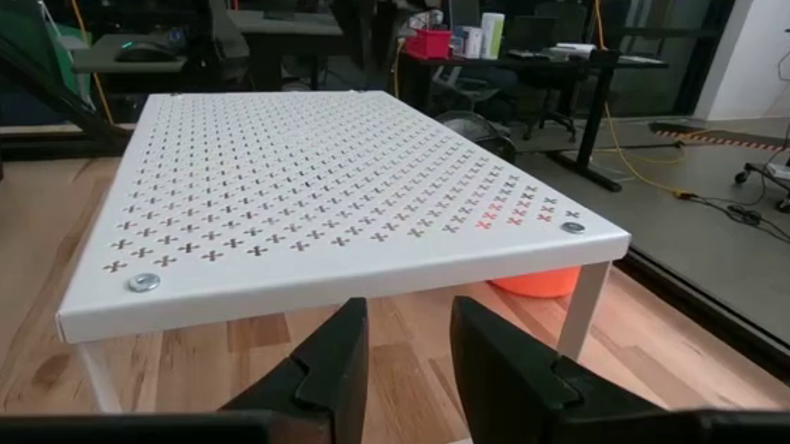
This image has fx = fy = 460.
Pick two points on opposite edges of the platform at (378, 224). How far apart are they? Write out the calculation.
Actual size ≈ 21.3 cm
Edge pixels: (80, 259), (577, 202)
Apparent size = √((577 − 80)² + (259 − 202)²) = 500 px
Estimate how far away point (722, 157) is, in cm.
376.5
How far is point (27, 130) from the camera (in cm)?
70.7
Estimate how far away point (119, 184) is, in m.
0.22
